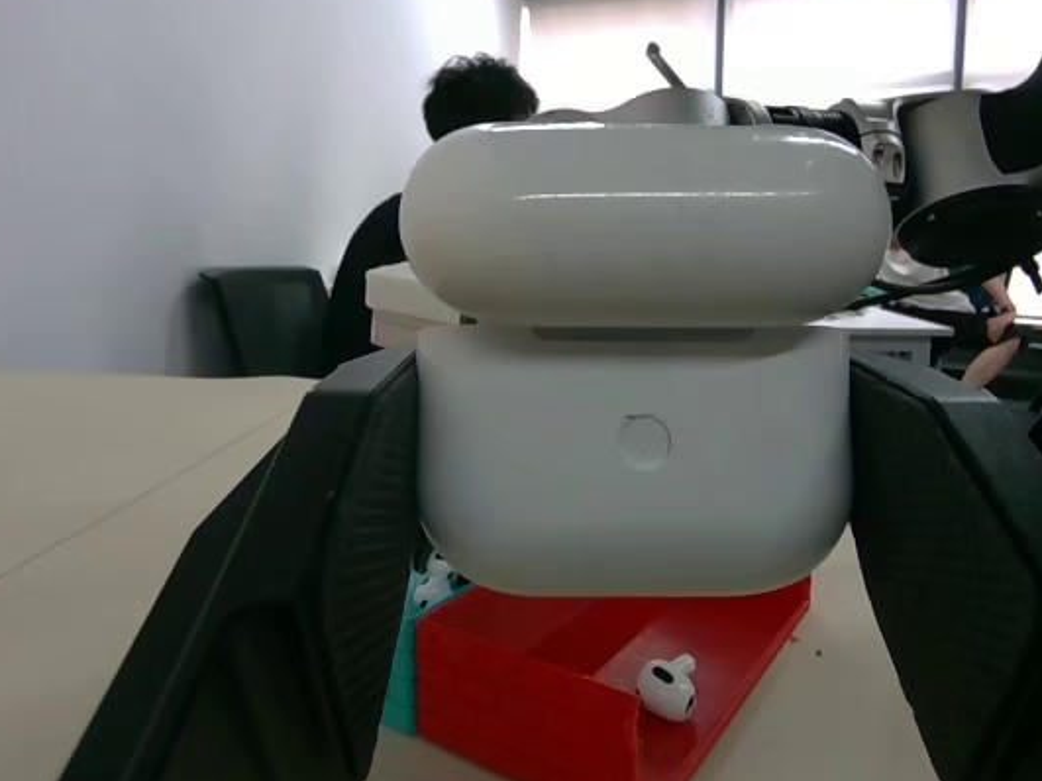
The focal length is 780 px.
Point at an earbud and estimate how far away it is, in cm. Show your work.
Location: (666, 689)
Edges: (636, 687), (693, 687)
Size in pixels = 693 − 636 = 57 px
Actual size ≈ 1.7 cm
Distance = focal length × actual size ÷ size in pixels = 780 × 1.7 ÷ 57 = 23.3 cm
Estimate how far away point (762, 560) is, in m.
0.083
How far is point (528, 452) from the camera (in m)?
0.086
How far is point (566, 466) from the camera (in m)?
0.085
